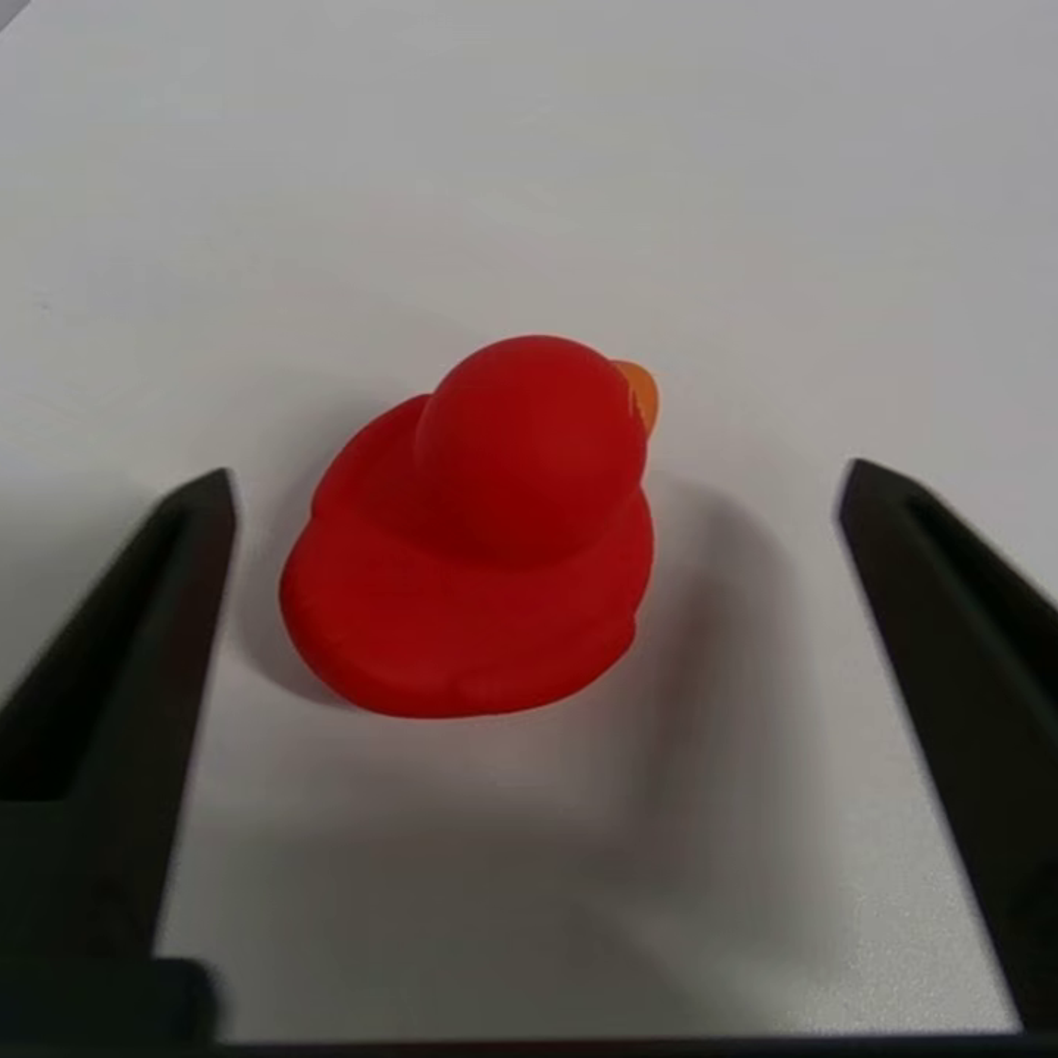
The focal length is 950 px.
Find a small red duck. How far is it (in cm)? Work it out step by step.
Position in the image: (466, 575)
Opposite edges: (461, 716), (472, 355)
Apparent size = √((472 - 461)² + (716 - 355)²) = 361 px
Actual size ≈ 4.4 cm
Distance = focal length × actual size / apparent size = 950 × 4.4 / 361 = 11.6 cm
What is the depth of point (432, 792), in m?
0.129
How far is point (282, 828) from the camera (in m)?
0.128
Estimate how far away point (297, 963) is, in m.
0.121
